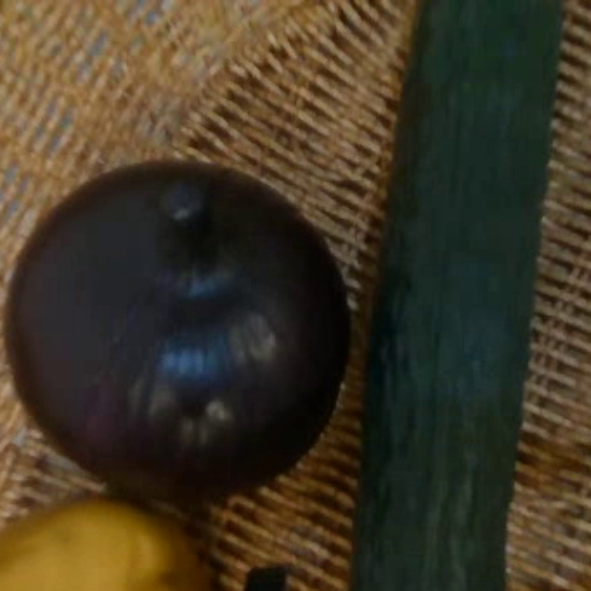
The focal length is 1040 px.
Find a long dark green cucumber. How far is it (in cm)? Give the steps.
Location: (451, 366)
Opposite edges: (368, 370), (524, 384)
Span in pixels = √((524 - 368)² + (384 - 370)²) = 157 px
Physical span ≈ 3.6 cm
Distance = focal length × physical span / span in pixels = 1040 × 3.6 / 157 = 23.8 cm
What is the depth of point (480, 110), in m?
0.249
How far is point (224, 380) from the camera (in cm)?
22.7
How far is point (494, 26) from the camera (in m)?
0.254
